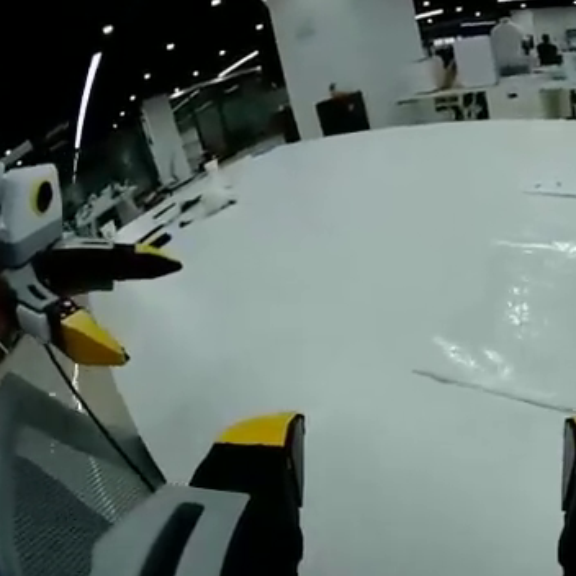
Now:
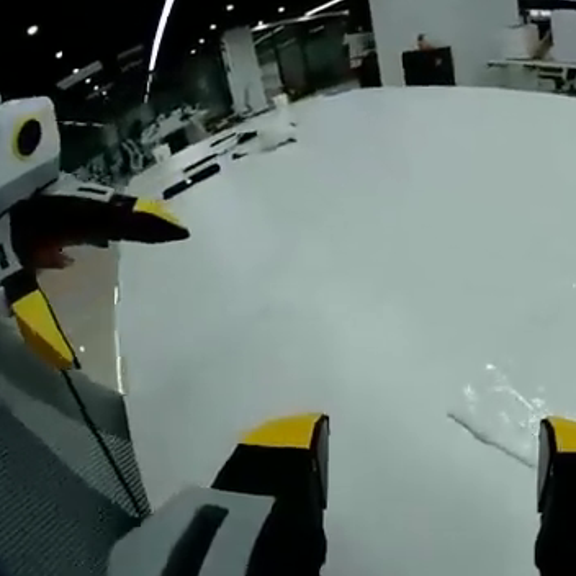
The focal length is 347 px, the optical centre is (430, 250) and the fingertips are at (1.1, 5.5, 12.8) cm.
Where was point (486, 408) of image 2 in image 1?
[446, 362]
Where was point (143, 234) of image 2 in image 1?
[144, 272]
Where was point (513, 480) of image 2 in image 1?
[480, 406]
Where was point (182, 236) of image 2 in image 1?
[176, 268]
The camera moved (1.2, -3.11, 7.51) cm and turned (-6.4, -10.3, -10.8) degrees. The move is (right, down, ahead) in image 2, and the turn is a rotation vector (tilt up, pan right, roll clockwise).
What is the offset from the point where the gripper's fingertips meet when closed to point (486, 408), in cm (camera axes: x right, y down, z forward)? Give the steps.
In image 1: (446, 362)
Lens distortion: too large to triangulate
Estimated depth ~ 19.6 cm
Right of the camera ~ 3.5 cm
Down from the camera ~ 9.8 cm
Offset = (right, down, depth) - fingertips = (3.5, 9.8, 19.6) - (1.1, 5.5, 12.8) = (2.4, 4.3, 6.8) cm
Between the fingers? no
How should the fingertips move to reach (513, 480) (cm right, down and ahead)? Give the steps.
In image 1: (480, 406)
Lens distortion: too large to triangulate
Estimated depth ~ 15.4 cm
Right of the camera ~ 4.5 cm
Down from the camera ~ 12.5 cm
Offset = (right, down, depth) - fingertips = (4.5, 12.5, 15.4) - (1.1, 5.5, 12.8) = (3.4, 7.0, 2.6) cm
Between the fingers? no
